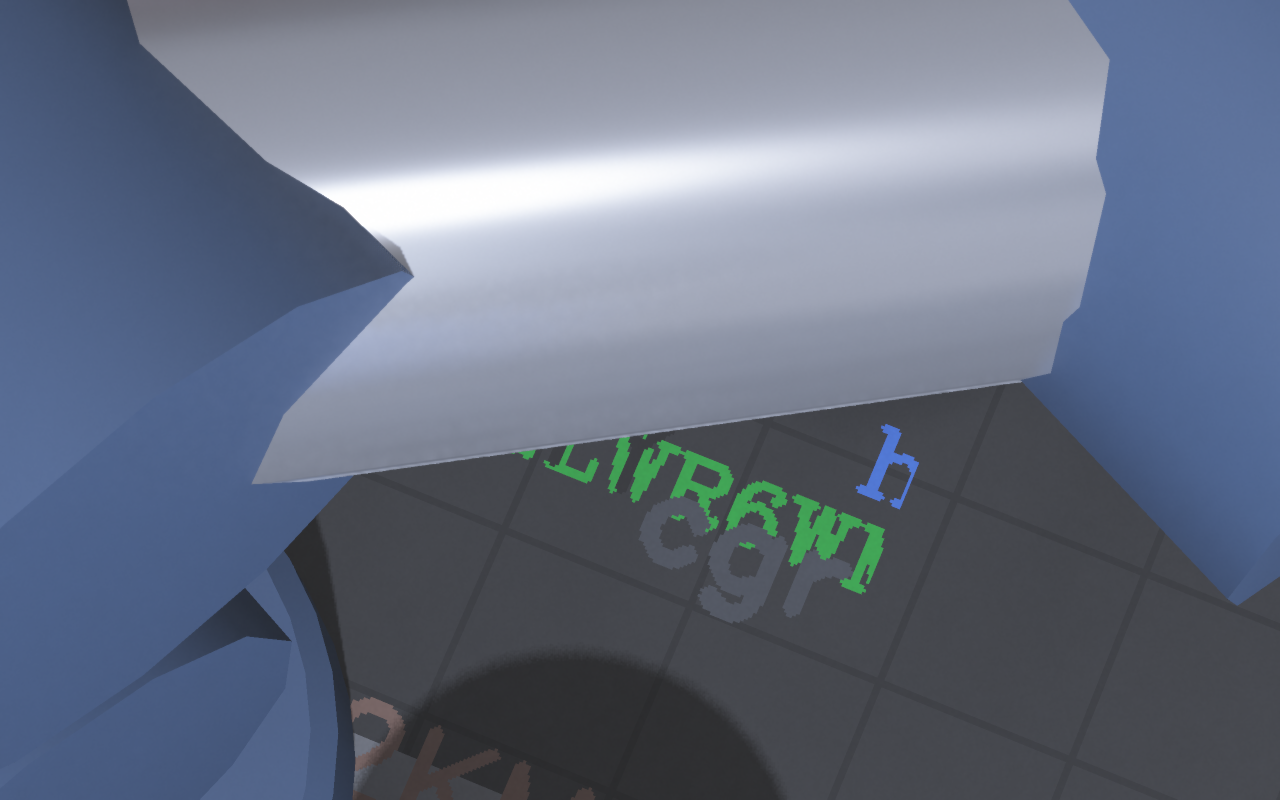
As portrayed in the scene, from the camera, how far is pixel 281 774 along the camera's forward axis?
24.94 inches

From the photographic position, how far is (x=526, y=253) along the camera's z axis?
435 millimetres

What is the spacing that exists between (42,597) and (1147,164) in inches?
5.20

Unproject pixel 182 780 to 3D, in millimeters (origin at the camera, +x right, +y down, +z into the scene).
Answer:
(-62, 52, 539)

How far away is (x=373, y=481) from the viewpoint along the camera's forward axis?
681mm

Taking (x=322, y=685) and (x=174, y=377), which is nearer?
(x=174, y=377)

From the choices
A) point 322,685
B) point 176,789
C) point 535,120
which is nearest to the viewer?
point 535,120

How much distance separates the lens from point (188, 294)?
0.408m

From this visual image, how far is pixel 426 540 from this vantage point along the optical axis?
2.225 ft

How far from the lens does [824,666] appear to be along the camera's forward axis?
67.0 centimetres

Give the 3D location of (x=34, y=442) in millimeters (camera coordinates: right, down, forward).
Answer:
(-61, 4, 400)

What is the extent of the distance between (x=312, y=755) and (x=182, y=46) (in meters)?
0.226

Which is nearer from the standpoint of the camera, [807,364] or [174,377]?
[174,377]

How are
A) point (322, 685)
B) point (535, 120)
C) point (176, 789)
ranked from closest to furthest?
point (535, 120) → point (176, 789) → point (322, 685)

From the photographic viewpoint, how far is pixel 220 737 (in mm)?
535

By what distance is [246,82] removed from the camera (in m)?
0.429

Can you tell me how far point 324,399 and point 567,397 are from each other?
2.9cm

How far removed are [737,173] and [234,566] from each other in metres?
0.081

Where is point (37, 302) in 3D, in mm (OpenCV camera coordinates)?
(-61, -10, 404)

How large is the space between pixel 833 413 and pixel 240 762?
0.397 ft

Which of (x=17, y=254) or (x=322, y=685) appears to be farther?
(x=322, y=685)

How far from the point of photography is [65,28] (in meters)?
0.422

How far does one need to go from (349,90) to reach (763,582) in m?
0.257
